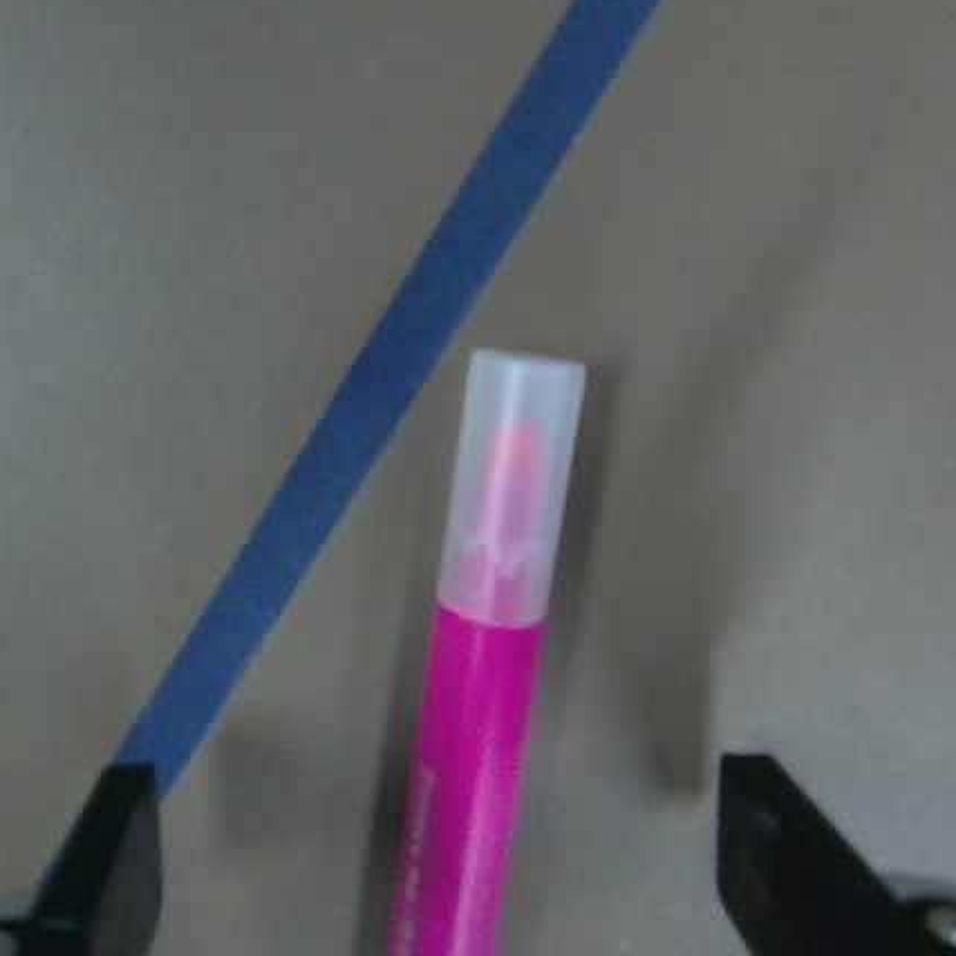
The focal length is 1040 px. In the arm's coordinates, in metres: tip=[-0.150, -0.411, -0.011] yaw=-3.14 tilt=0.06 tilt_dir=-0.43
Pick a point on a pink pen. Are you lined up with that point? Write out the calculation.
Pink pen: at (522, 401)
Where the gripper would land: (432, 793)
Offset right in the picture: about 0.012 m
Offset up in the picture: about 0.061 m
Picture right, in the arm's axes = (cos(yaw), sin(yaw)) = (cos(-3.14), sin(-3.14)) = (-1.000, -0.002)
Picture up, in the arm's axes = (-sin(yaw), cos(yaw)) = (0.002, -1.000)
Move = offset right * picture right + offset up * picture up = 0.012 * (-1.000, -0.002) + 0.061 * (0.002, -1.000) = (-0.012, -0.061) m
Goal = tip + move = (-0.150, -0.411) + (-0.012, -0.061) = (-0.162, -0.472) m
Distance to move = sqrt((-0.012)^2 + (-0.061)^2) = 0.062 m
Lined up (within 0.02 m)? 0.062 >= 0.02, so no
